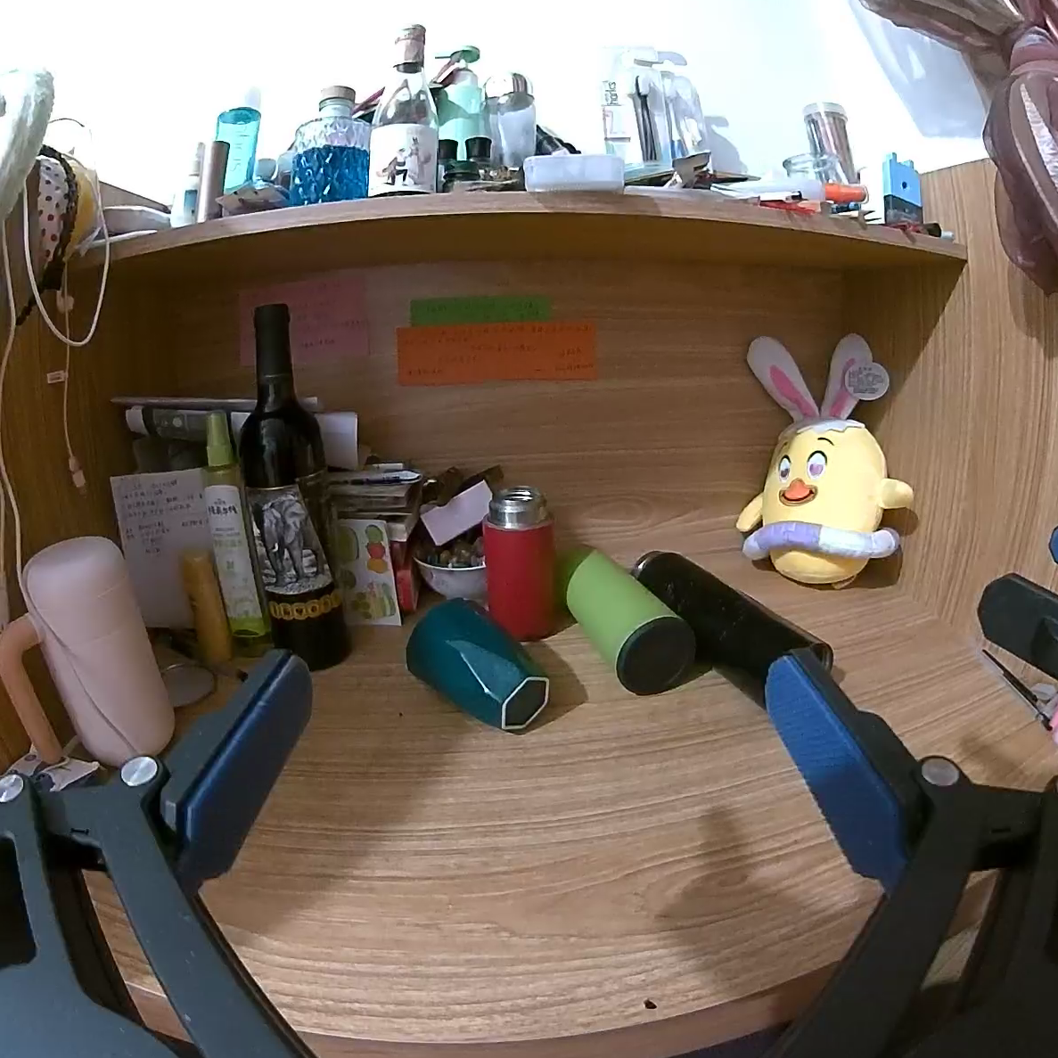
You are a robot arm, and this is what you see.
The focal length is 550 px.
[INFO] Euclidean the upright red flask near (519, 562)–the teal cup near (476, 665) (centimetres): 12
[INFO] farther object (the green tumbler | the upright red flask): upright red flask
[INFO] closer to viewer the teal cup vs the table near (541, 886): table
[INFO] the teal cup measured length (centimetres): 11
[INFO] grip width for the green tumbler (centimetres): 6
